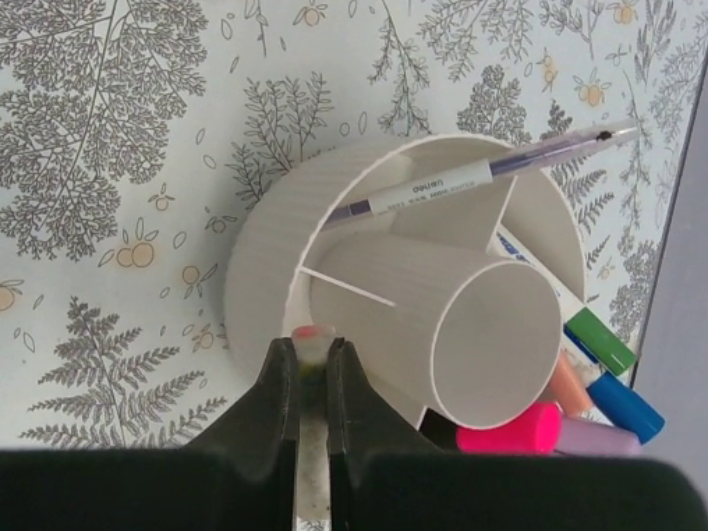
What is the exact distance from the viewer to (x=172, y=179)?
245mm

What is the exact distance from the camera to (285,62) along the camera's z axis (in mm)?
263

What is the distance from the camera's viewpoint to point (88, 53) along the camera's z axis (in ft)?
0.725

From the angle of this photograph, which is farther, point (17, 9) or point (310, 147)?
point (310, 147)

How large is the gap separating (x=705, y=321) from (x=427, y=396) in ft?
1.120

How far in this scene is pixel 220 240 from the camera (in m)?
0.261

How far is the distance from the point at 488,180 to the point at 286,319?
9.5cm

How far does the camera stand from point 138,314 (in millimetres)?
246

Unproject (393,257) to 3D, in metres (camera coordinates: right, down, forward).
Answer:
(0.016, -0.003, 0.221)

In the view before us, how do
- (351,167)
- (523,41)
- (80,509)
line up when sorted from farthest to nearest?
(523,41), (351,167), (80,509)

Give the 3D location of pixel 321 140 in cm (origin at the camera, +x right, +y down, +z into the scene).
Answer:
(-1.7, -6.3, 27.9)

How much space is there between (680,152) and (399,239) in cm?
30.2

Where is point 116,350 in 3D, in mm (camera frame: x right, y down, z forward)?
(-109, 39, 244)

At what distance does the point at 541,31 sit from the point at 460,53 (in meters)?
0.064

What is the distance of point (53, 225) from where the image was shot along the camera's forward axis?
22.4 cm

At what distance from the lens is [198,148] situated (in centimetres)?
24.9

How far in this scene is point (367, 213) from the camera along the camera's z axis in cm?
22.4

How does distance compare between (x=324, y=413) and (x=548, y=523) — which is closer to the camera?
(x=548, y=523)

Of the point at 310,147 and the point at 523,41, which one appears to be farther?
the point at 523,41

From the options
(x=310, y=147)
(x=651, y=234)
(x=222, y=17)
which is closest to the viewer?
(x=222, y=17)

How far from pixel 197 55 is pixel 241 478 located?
0.237m

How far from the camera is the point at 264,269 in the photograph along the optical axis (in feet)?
0.649

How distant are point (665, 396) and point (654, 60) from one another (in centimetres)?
25.7
